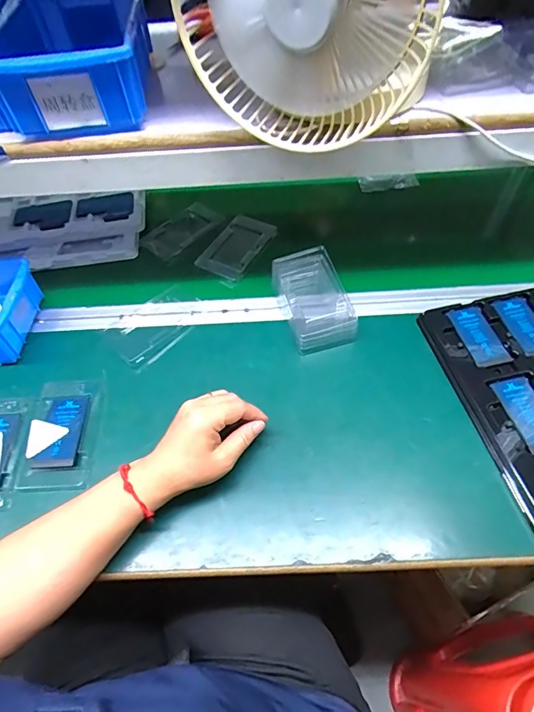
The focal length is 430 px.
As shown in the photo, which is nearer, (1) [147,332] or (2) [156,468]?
(2) [156,468]

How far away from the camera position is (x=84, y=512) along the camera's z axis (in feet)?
1.253

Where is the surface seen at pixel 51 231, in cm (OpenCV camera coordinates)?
(-33.5, -19.4, 66.6)

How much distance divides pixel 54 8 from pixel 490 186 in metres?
0.703

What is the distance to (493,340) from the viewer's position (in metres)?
0.511

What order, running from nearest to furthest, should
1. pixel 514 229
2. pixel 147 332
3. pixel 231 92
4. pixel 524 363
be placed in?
pixel 231 92
pixel 524 363
pixel 147 332
pixel 514 229

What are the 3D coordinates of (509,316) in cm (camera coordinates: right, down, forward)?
(30.0, -4.9, 53.0)

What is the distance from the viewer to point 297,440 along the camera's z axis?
47.2cm

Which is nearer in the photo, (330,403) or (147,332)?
(330,403)

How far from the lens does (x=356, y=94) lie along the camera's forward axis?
1.203 feet

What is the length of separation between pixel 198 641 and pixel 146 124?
0.534m

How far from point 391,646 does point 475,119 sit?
1027mm

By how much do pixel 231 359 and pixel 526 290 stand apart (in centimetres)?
38.7

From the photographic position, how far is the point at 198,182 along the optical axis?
0.446 m

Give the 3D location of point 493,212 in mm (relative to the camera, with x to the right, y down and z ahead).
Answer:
(431, -272, 818)

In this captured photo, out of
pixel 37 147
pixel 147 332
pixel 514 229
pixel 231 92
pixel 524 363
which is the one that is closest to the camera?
pixel 231 92

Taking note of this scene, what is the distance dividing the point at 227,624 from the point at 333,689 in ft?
0.407

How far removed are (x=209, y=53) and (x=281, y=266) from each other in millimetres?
253

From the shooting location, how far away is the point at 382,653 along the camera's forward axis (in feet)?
3.104

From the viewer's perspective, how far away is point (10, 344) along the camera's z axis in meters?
0.529

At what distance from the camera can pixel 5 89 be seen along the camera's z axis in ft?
1.281

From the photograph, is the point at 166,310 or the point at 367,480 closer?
the point at 367,480

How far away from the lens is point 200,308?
0.594m
